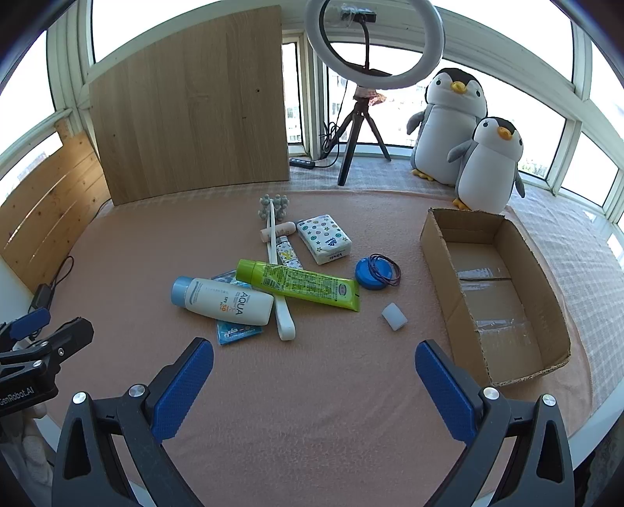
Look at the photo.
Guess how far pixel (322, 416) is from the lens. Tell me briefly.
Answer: I'd estimate 21.2 cm.
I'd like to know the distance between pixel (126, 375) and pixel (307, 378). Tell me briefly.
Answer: I'd say 24.9 cm.
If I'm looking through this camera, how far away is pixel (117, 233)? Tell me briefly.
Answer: 43.3 cm or so.
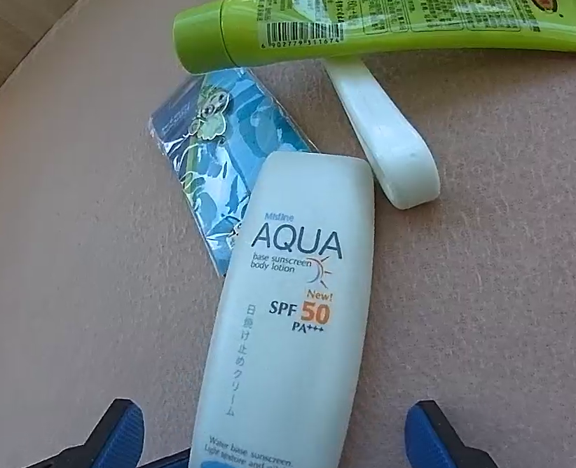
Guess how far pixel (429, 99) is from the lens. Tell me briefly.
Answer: I'd estimate 14.0 cm.
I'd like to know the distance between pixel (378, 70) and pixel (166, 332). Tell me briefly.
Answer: I'd say 13.9 cm.
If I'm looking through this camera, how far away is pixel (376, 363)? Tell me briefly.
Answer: 12.6 cm or so.
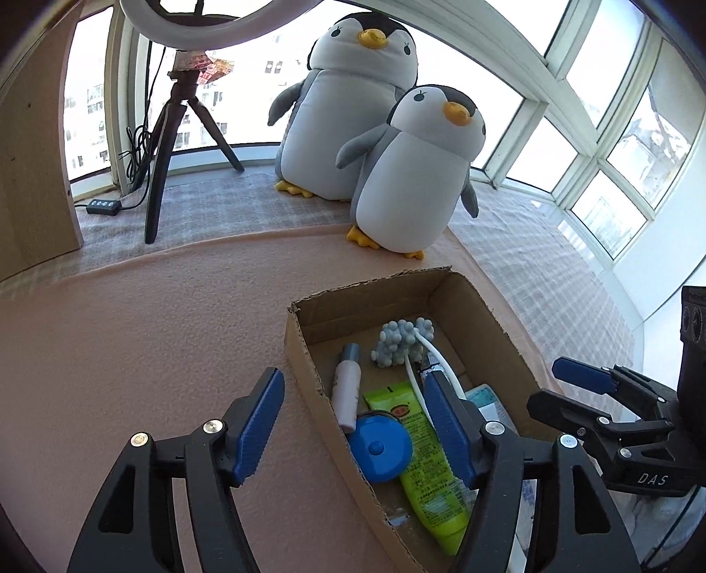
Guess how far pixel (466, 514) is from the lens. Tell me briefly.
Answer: I'd estimate 14.2 cm.
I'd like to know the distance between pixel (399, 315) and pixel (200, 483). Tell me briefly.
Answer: I'd say 23.7 cm.
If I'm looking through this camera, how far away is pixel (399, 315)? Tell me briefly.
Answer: 26.7 cm or so.
